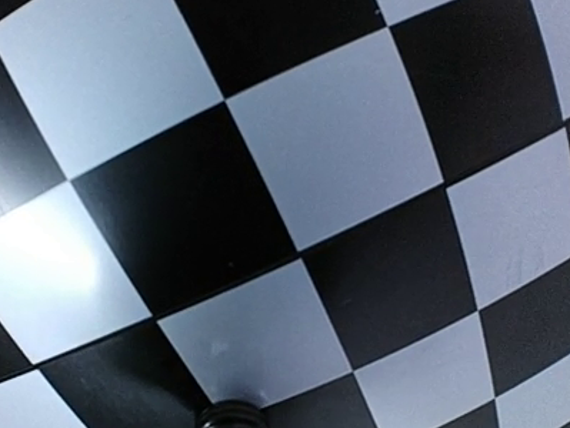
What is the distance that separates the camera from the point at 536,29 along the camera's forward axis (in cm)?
8.4

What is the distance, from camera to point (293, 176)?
0.285ft

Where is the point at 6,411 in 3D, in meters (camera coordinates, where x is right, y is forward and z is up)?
(-0.066, 0.097, -0.049)

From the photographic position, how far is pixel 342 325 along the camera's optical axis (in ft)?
0.33

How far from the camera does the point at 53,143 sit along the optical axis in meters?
0.08

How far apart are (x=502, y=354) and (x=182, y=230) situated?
83 millimetres

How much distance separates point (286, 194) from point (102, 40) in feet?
0.14

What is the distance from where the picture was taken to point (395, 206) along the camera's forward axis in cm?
9.2

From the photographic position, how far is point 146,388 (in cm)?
9.9

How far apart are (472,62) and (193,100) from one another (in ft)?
0.17

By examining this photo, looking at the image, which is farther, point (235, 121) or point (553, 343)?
point (553, 343)

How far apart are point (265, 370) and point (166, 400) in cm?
2.3

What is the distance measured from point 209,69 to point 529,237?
7.6 centimetres

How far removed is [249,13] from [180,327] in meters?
0.06

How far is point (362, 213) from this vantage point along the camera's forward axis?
91mm

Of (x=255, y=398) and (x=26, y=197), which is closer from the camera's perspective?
(x=26, y=197)

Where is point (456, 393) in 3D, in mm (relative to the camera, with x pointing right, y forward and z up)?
(44, 112, -45)

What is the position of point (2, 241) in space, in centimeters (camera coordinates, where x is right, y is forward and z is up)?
(-5.5, 8.3, -0.5)

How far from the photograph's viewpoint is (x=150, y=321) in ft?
0.30

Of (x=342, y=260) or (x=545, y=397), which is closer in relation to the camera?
(x=342, y=260)

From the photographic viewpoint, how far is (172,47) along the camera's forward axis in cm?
7.6
